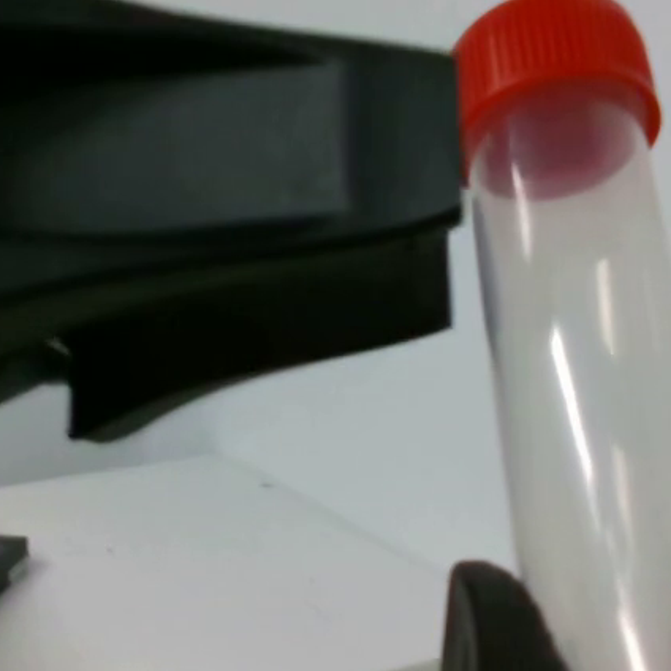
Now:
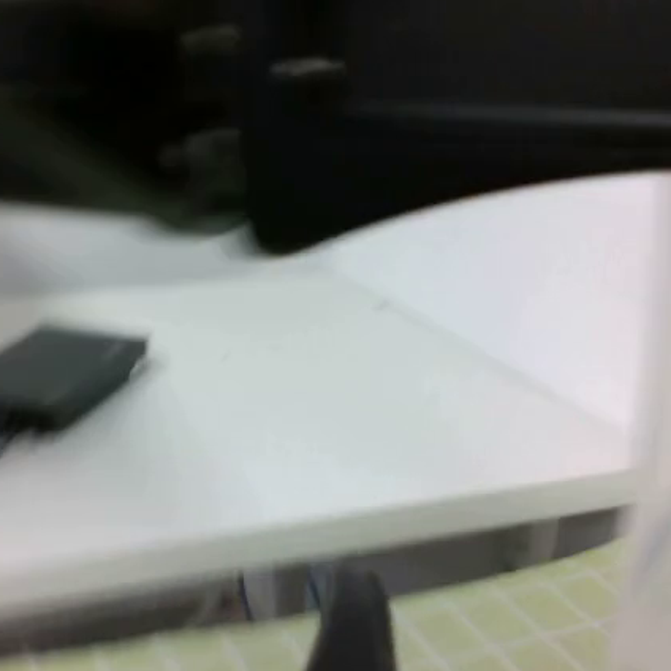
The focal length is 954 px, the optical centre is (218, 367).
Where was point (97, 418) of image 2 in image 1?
out of view
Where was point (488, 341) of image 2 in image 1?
[367, 518]
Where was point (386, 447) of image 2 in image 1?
[269, 638]
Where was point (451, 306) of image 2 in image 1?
[331, 484]
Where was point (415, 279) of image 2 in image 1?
[296, 459]
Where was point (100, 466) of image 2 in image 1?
out of view
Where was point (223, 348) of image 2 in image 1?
[108, 543]
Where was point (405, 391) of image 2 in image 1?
[289, 576]
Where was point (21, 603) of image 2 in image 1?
out of view
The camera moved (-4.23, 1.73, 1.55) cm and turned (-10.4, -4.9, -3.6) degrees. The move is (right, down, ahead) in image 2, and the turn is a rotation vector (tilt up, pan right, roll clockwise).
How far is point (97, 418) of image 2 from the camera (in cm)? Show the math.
Match in image 1: out of view, so can't triangulate
Depth ≈ 89.2 cm
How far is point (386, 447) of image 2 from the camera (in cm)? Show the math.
Match in image 1: (269, 638)
Lens distortion: small
Without the rotation = (269, 638) rotated by (10.4, 4.9, 3.6) degrees = (337, 465)
Shift in x = 337 - 386 = -49 px
Pixels from centre = 337 - 218 = 119 px
Depth = (focal length × move right - pixels from centre × move ahead) / shift = (954 × (-4.23) - 119 × 1.55) / (-49) = (-4035.42 - 184.45) / (-49) = -4219.87 / (-49) = 86.1 cm
